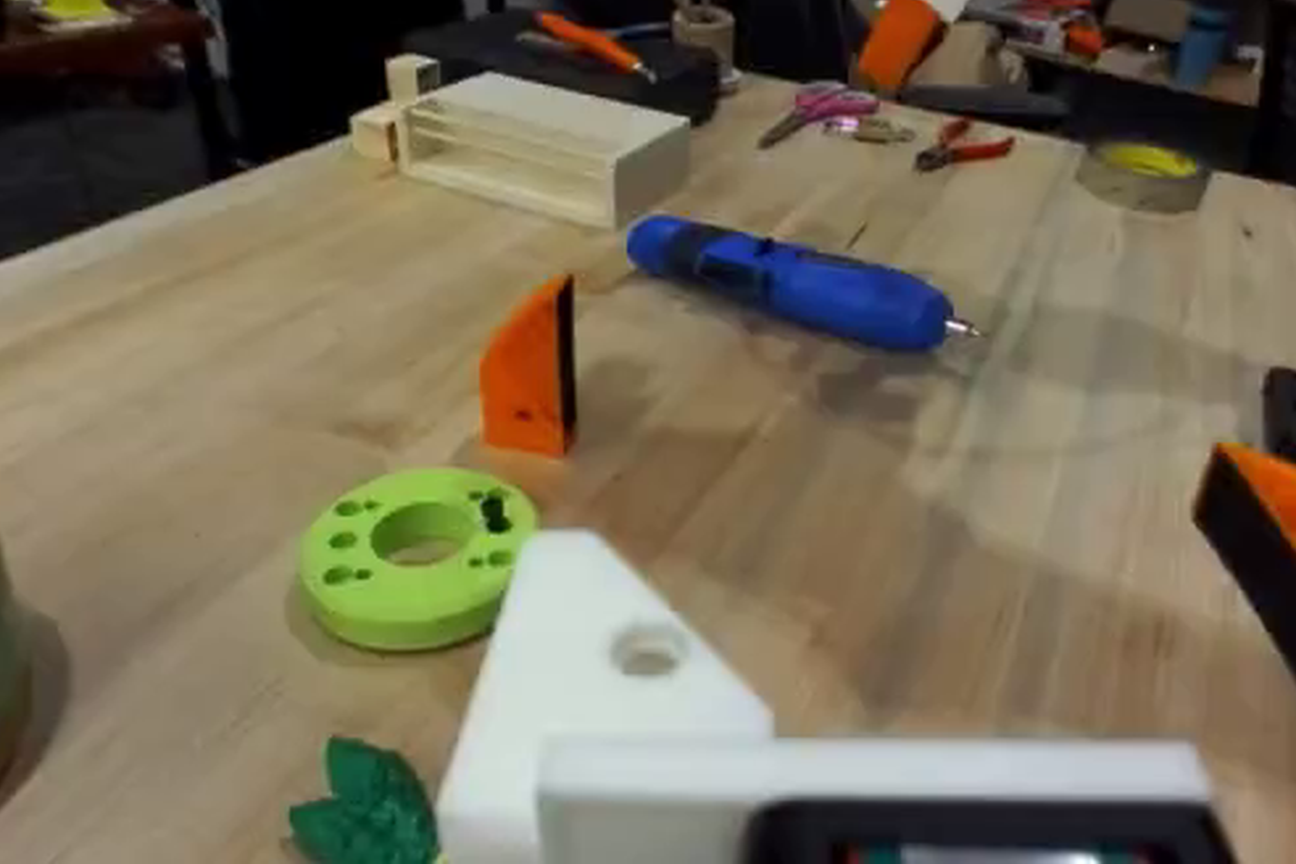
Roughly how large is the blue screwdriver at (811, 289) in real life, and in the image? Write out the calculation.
Physical span ≈ 21.9 cm
Edges: (627, 243), (975, 330)
Apparent span = √((975 − 627)² + (330 − 243)²) = 359 px
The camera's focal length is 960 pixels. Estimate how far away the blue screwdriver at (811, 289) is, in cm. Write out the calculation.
Depth = focal length × physical span ÷ apparent span = 960 × 21.9 ÷ 359 = 58.6 cm
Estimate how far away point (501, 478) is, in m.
0.436
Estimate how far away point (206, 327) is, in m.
0.517
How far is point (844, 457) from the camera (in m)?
0.472
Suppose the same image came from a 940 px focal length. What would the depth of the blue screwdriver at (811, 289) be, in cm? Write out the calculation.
Depth = focal length × physical span ÷ apparent span = 940 × 21.9 ÷ 359 = 57.3 cm
